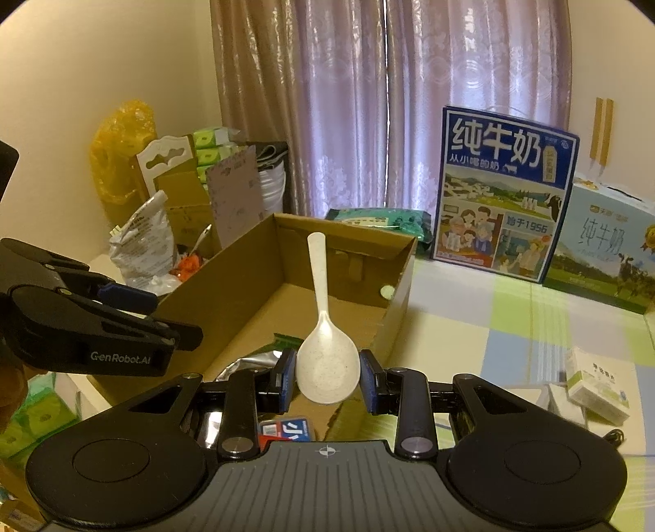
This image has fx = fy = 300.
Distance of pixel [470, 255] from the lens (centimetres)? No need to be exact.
51 centimetres
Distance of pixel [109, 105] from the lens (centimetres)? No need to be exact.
100 centimetres
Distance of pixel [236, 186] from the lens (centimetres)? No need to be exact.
115 centimetres
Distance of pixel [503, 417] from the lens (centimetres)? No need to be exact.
6 centimetres
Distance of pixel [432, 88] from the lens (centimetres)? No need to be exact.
110 centimetres
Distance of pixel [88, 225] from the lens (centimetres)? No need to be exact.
113 centimetres
